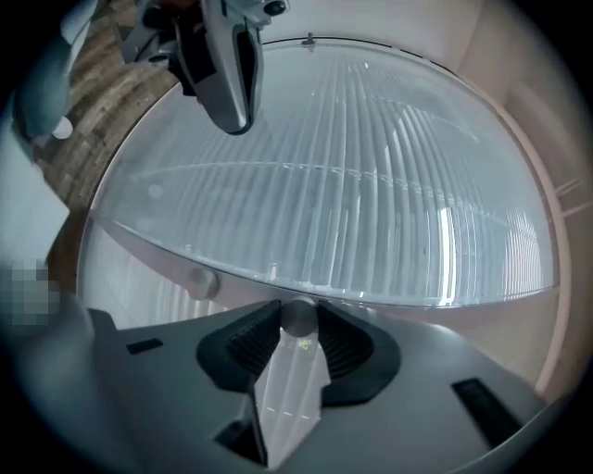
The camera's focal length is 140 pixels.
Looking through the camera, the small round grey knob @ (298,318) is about 11 cm away.
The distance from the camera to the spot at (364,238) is 15 cm.
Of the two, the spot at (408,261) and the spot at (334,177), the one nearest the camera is the spot at (408,261).
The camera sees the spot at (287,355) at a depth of 13 cm.
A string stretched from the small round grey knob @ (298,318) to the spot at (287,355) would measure 7 cm.
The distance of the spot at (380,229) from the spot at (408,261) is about 5 cm.
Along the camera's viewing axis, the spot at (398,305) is 11 cm out.
